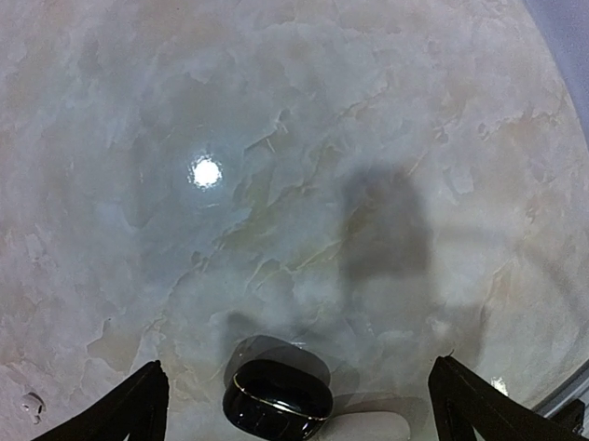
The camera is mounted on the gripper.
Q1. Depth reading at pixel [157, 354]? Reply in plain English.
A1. It's 15.4 cm away.

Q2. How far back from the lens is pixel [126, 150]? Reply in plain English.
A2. Pixel [126, 150] sits about 14.5 cm away.

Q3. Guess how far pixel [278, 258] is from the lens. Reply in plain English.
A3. 15.2 cm.

